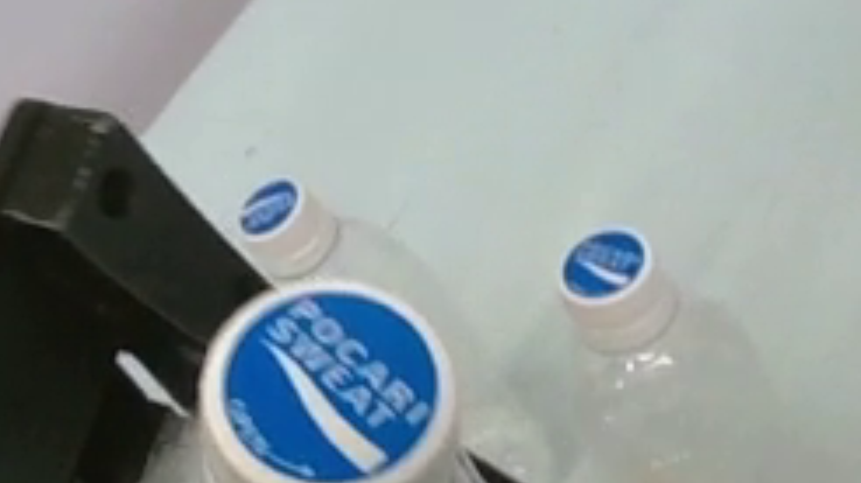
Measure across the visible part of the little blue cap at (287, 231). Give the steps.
Real size ≈ 3.5 cm
Endpoints: (250, 194), (319, 263)
Size in pixels = √((319 − 250)² + (263 − 194)²) = 98 px
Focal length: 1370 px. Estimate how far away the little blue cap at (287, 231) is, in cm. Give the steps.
Distance from the camera = focal length × real size ÷ size in pixels = 1370 × 3.5 ÷ 98 = 48.9 cm
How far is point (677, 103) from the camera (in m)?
0.701
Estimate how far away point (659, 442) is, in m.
0.430
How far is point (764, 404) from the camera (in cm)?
44.3
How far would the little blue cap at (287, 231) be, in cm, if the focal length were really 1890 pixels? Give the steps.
Distance from the camera = focal length × real size ÷ size in pixels = 1890 × 3.5 ÷ 98 = 67.5 cm
